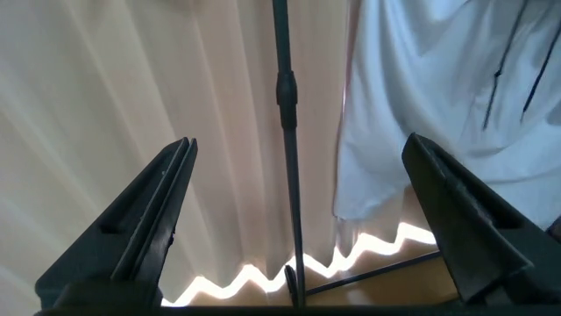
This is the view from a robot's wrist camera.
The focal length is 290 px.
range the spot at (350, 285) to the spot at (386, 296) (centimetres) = 12.9
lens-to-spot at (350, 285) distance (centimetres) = 105.8
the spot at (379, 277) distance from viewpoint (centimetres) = 107.4
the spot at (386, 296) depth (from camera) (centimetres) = 101.9
